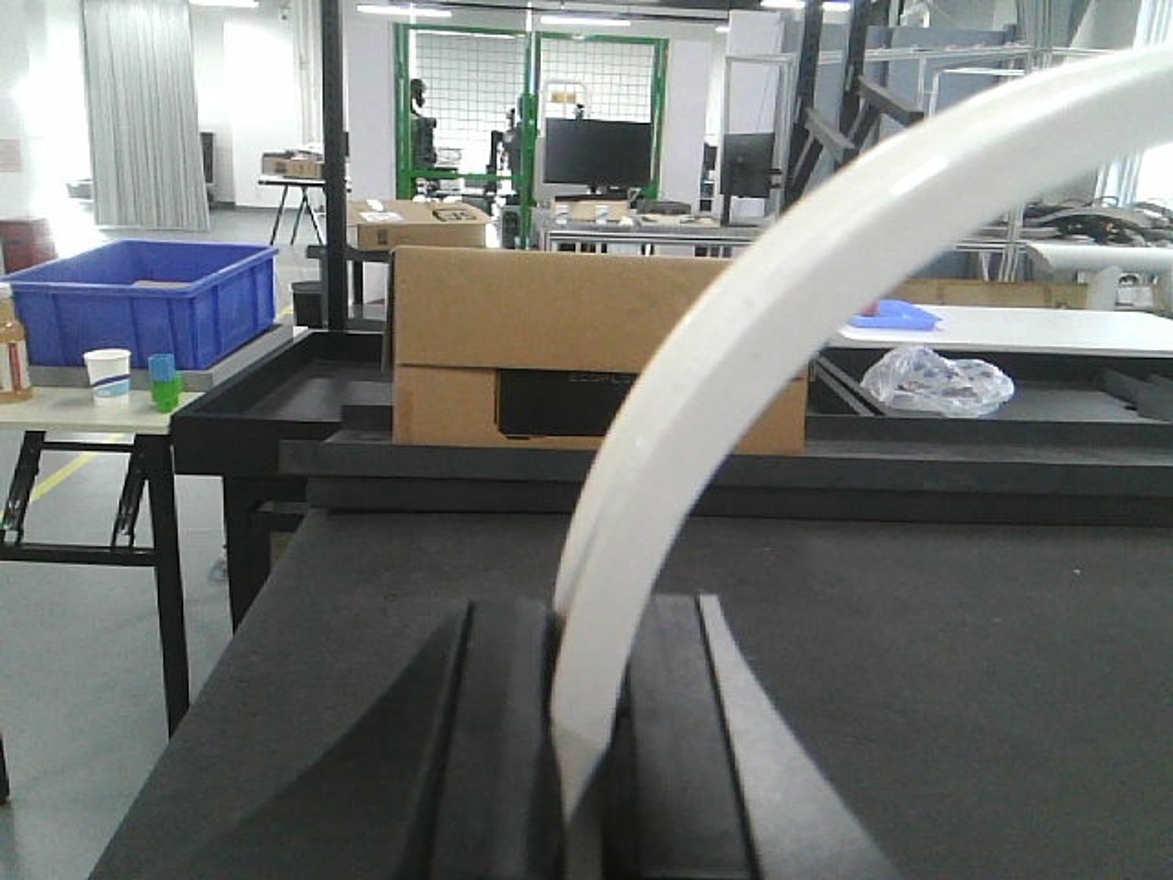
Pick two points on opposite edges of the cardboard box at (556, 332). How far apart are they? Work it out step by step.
Real size ≈ 21.8 cm
Edge pixels: (553, 448), (559, 254)
Apparent size = √((559 - 553)² + (448 - 254)²) = 194 px
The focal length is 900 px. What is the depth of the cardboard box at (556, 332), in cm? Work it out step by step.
Depth = focal length × real size / apparent size = 900 × 21.8 / 194 = 101.1 cm
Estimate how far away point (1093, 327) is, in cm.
251.2
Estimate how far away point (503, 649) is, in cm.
9.0
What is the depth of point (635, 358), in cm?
100.4
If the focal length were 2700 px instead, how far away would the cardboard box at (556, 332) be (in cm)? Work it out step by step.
Depth = focal length × real size / apparent size = 2700 × 21.8 / 194 = 303.4 cm
